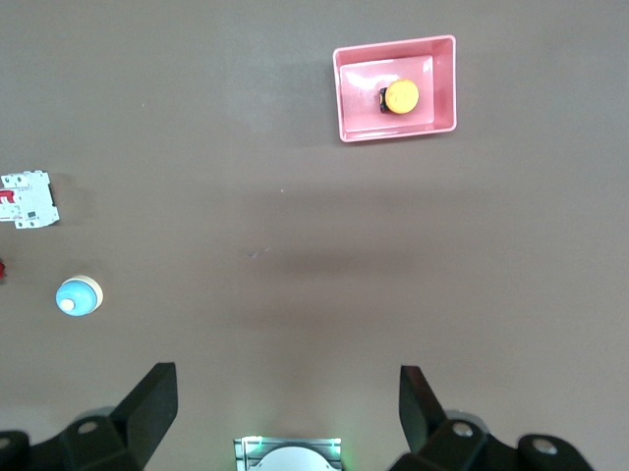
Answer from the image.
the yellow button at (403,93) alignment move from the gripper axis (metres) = 0.116 right, then 0.196 up
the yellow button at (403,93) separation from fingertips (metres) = 0.385
